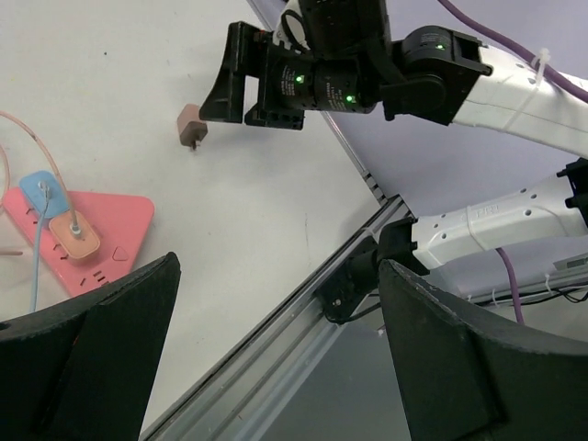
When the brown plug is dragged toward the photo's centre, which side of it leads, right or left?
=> right
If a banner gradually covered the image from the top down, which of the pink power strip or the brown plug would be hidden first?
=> the brown plug
